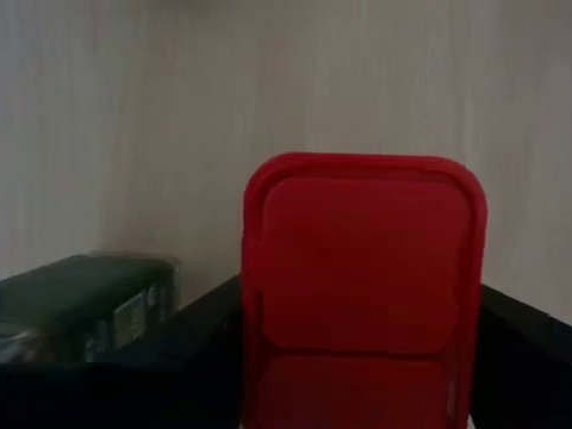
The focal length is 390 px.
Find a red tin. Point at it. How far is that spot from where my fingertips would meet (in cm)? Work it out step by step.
Where the fingertips would meet: at (350, 286), depth ≈ 11.0 cm
Red tin: at (362, 255), depth ≈ 7.0 cm
Forward = object depth − fingertip depth = 7.0 − 11.0 = -4.0 cm
Right of the fingertips ≈ -0.1 cm
Down from the fingertips ≈ -1.2 cm
Straight-line distance = √(forward² + right² + down²) = √((-4.0)² + (-0.1)² + (-1.2)²) = 4.2 cm
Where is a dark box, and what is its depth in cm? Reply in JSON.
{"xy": [75, 303], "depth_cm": 9.5}
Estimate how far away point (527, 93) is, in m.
0.181
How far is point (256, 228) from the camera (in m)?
0.070
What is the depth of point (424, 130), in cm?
14.0
